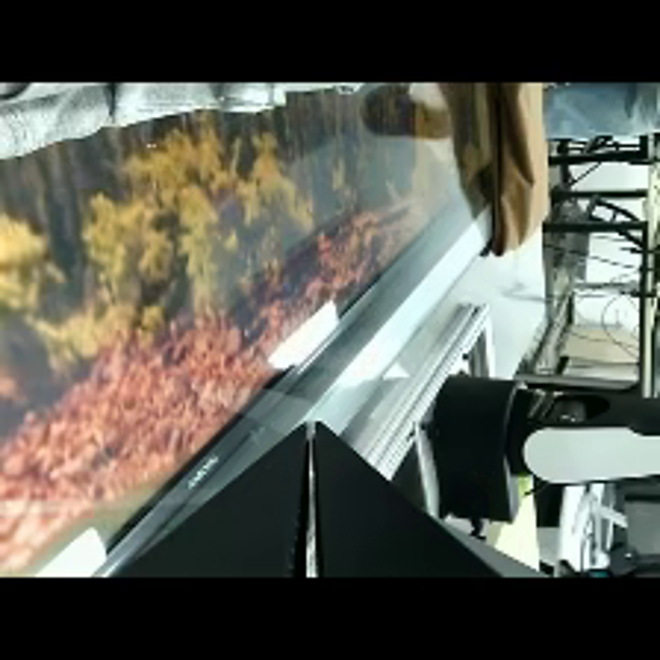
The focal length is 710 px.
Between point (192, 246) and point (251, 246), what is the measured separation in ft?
0.197

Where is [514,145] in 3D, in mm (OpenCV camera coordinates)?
(245, -231, 837)

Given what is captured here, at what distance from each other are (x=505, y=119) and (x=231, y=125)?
1.629 feet

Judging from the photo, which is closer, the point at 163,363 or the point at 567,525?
the point at 163,363

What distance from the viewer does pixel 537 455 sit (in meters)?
0.649

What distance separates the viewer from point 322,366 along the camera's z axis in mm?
553

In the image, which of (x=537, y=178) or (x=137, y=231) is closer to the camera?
(x=137, y=231)

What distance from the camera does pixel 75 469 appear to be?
351mm

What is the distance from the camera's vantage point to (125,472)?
38.2cm

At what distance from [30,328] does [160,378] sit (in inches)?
3.68

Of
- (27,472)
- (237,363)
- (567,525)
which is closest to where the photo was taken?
(27,472)

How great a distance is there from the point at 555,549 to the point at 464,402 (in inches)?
36.14

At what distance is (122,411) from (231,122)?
189mm

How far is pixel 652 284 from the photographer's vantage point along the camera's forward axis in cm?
255.3

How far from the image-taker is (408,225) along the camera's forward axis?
0.684 m

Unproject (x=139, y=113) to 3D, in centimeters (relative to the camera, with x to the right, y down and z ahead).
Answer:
(-8.1, -11.1, 34.5)

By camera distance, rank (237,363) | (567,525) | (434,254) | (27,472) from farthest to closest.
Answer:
(567,525) → (434,254) → (237,363) → (27,472)

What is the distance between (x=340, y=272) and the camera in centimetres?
57.5

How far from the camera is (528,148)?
83.2 centimetres

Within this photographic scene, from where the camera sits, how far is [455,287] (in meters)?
0.792

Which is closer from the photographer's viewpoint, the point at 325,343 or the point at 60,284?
the point at 60,284

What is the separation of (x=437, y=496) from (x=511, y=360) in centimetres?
36.4

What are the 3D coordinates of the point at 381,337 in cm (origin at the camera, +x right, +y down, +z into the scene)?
(6.5, -0.3, 62.4)
